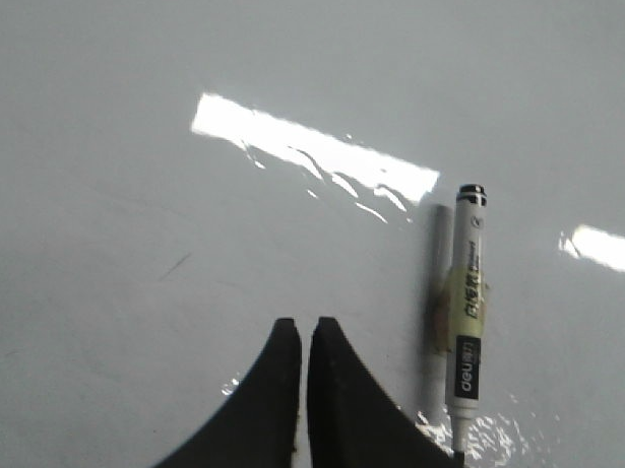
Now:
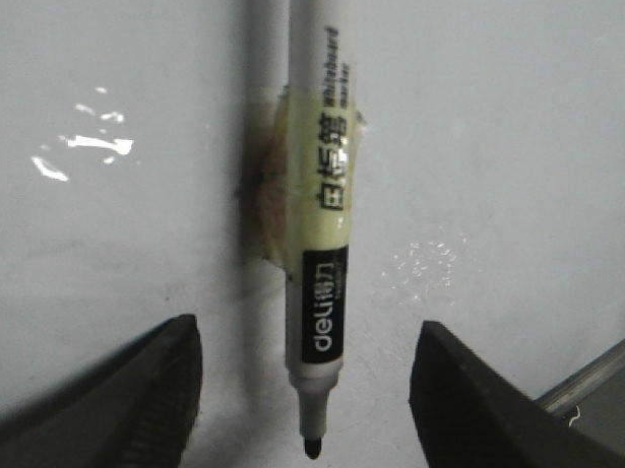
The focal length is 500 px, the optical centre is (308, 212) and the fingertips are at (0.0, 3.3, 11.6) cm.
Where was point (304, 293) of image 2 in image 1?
[457, 357]
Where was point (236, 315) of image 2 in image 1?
[419, 381]
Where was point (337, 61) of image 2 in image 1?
[474, 254]
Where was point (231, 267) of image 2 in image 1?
[418, 352]
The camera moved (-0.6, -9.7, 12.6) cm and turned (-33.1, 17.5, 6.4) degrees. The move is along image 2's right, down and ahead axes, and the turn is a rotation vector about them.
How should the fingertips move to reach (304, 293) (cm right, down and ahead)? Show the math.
Same point in image 1: (457, 357)
Lens distortion: small
Corrected for the turn = (457, 357) rotated by (33.1, -17.5, -6.4) degrees = (295, 50)
Shift in y = 50 - 293 = -243 px
Pixels from centre = 50 - 212 = -162 px
Depth = (focal length × move down - pixels from centre × move ahead) / shift = (500 × (-9.7) - (-162) × 12.6) / (-243) = (-4850 - (-2041.2)) / (-243) = -2808.8 / (-243) = 11.6 cm
Right of the camera = (x - centre x) × depth / focal length = (304 - 308) × 11.6 / 500 = -0.1 cm
Down from the camera = (y - centre y) × depth / focal length = (293 - 212) × 11.6 / 500 = 1.9 cm
From the fingertips = (right, down, depth) - fingertips = (-0.1, 1.9, 11.6) - (0.0, 3.3, 11.6) = (-0.1, -1.4, 0.0) cm
Would the fingertips close on that exact spot? maybe
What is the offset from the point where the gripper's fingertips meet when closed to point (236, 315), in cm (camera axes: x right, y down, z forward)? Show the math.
Same point in image 1: (419, 381)
Lens distortion: small
Corrected for the turn = (419, 381) rotated by (33.1, -17.5, -6.4) degrees = (261, 77)
Shift in y = 77 - 315 = -238 px
Pixels from centre = 77 - 212 = -135 px
Depth = (focal length × move down - pixels from centre × move ahead) / shift = (500 × (-9.7) - (-135) × 12.6) / (-238) = (-4850 - (-1701)) / (-238) = -3149 / (-238) = 13.2 cm
Right of the camera = (x - centre x) × depth / focal length = (236 - 308) × 13.2 / 500 = -1.9 cm
Down from the camera = (y - centre y) × depth / focal length = (315 - 212) × 13.2 / 500 = 2.7 cm
From the fingertips = (right, down, depth) - fingertips = (-1.9, 2.7, 13.2) - (0.0, 3.3, 11.6) = (-1.9, -0.6, 1.6) cm
Would the fingertips close on that exact spot? no
